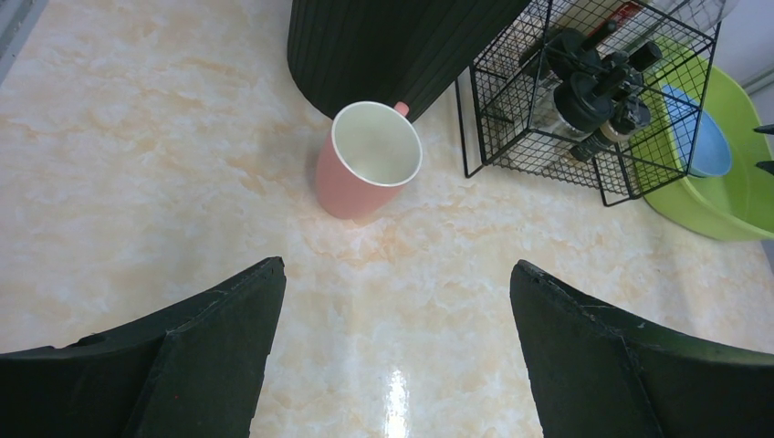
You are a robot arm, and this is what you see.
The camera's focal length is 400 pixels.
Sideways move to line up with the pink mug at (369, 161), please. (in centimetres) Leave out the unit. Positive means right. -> -2.6
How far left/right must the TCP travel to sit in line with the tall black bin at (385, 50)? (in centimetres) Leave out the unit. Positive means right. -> -0.7
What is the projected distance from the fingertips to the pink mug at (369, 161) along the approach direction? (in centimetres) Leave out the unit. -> 23.3
